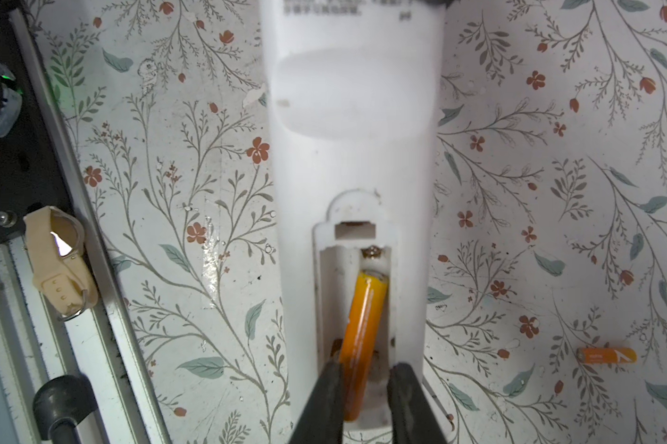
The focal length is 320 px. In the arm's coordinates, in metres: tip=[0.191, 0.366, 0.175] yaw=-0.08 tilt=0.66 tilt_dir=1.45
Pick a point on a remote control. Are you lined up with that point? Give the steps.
Remote control: pixel (349, 122)
Where the gripper would land if it went straight down: (364, 380)
Error right in the picture ≈ -0.005 m
Error up in the picture ≈ 0.067 m
Picture right, in the arm's axes = (cos(yaw), sin(yaw)) = (cos(-0.08), sin(-0.08)) = (0.997, -0.080)
Picture up, in the arm's axes = (-sin(yaw), cos(yaw)) = (0.080, 0.997)
Move = error right · picture right + error up · picture up = -0.005 · (0.997, -0.080) + 0.067 · (0.080, 0.997) = (0.000, 0.067) m
Target = tip + move = (0.191, 0.366) + (0.000, 0.067) = (0.191, 0.433) m
Distance to move = √(0.000² + 0.067²) = 0.067 m
Lined up (within 0.02 m)? 0.067 ≥ 0.02, so no
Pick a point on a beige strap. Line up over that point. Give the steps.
Beige strap: pixel (58, 263)
Where the gripper would land if it went straight down: (364, 380)
Error right in the picture ≈ -0.200 m
Error up in the picture ≈ 0.033 m
Picture right, in the arm's axes = (cos(yaw), sin(yaw)) = (cos(-0.08), sin(-0.08)) = (0.997, -0.080)
Picture up, in the arm's axes = (-sin(yaw), cos(yaw)) = (0.080, 0.997)
Move = error right · picture right + error up · picture up = -0.200 · (0.997, -0.080) + 0.033 · (0.080, 0.997) = (-0.197, 0.049) m
Target = tip + move = (0.191, 0.366) + (-0.197, 0.049) = (-0.006, 0.415) m
Distance to move = √((-0.197)² + 0.049²) = 0.203 m
Already lined up (within 0.02 m)? 0.203 ≥ 0.02, so no
